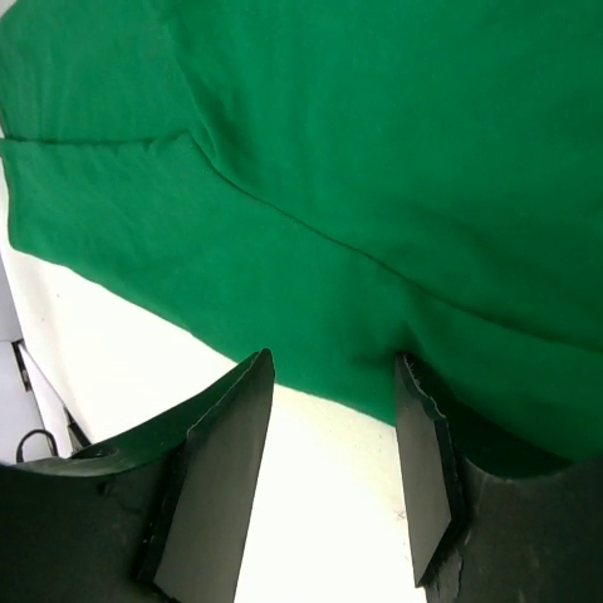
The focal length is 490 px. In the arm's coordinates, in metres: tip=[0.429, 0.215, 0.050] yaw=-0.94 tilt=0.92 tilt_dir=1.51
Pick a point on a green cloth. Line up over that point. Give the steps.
Green cloth: pixel (501, 191)
Going straight down, the gripper lands at: (389, 339)
Error right in the picture ≈ 0.036 m
Error up in the picture ≈ 0.052 m
Picture right, in the arm's axes = (cos(yaw), sin(yaw)) = (cos(-0.94), sin(-0.94)) = (0.590, -0.808)
Picture up, in the arm's axes = (-sin(yaw), cos(yaw)) = (0.808, 0.590)
Move = error right * picture right + error up * picture up = 0.036 * (0.590, -0.808) + 0.052 * (0.808, 0.590) = (0.063, 0.002) m
Target = tip + move = (0.429, 0.215) + (0.063, 0.002) = (0.492, 0.217) m
Length of the move = sqrt(0.063^2 + 0.002^2) = 0.063 m
Already lined up (within 0.02 m)? 0.063 >= 0.02, so no
